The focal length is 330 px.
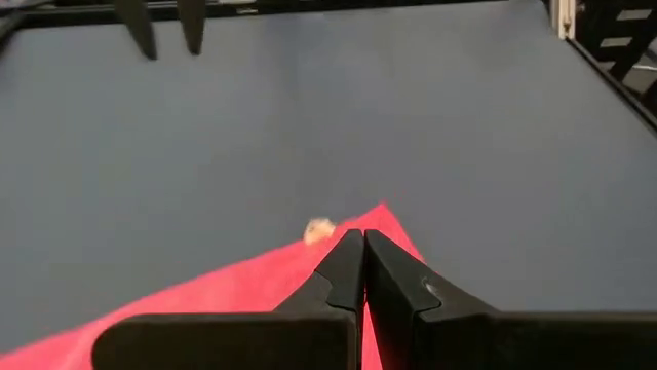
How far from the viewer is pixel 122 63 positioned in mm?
430

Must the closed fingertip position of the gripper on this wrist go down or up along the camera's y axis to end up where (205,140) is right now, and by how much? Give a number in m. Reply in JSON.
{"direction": "up", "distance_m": 0.067}

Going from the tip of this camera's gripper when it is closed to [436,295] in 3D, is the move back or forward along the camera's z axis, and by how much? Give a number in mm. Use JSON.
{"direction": "back", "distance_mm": 46}

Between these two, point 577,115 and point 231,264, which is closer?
point 231,264

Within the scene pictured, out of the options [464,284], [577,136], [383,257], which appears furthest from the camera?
[577,136]

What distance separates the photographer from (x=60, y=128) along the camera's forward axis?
348 millimetres

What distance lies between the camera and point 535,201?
261mm

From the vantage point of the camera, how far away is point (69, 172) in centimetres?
30.7

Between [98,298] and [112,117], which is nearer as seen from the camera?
[98,298]

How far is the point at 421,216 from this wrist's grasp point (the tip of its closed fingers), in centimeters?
16.0

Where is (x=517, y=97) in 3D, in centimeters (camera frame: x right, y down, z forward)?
(19.5, -9.6, 34.5)

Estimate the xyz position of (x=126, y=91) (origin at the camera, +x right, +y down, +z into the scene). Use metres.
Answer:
(-0.240, -0.113, 0.386)

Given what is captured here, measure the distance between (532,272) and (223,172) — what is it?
10.03 inches

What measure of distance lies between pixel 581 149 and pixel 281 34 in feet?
1.233

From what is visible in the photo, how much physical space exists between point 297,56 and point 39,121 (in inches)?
11.65

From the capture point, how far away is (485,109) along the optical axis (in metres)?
0.334

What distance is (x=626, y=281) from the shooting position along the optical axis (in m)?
0.218

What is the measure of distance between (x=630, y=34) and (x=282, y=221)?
0.614 metres

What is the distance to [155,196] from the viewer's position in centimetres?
28.3

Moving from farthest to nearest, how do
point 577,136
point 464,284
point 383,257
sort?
point 577,136
point 464,284
point 383,257

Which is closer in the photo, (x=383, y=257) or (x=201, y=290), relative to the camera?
(x=383, y=257)

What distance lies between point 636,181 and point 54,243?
0.470m

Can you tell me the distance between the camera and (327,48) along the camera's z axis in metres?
0.423

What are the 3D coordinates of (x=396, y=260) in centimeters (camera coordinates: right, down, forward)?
(1.6, 1.7, 8.1)

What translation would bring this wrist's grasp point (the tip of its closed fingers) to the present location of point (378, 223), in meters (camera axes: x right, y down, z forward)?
(0.026, 0.007, 0.146)

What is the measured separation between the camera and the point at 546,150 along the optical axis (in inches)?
11.64

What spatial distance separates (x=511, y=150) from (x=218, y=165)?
0.266 meters
